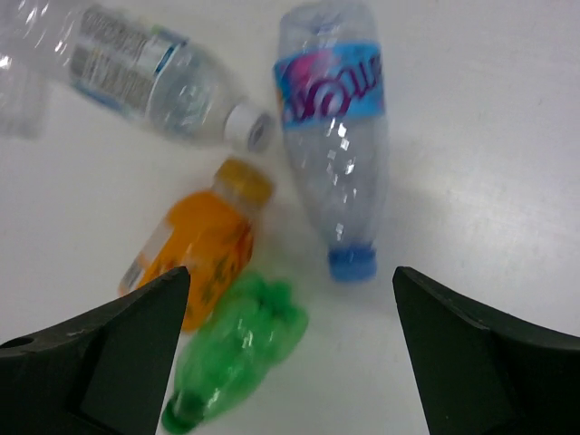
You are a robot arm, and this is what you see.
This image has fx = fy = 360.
**Question:** Tell me how much farther the gripper must advance to line up with the green bottle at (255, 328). No need to be exact.
**Answer:** 17mm

**Question:** does the gripper need to shift right to line up with the green bottle
A. Yes
B. No
**Answer:** B. No

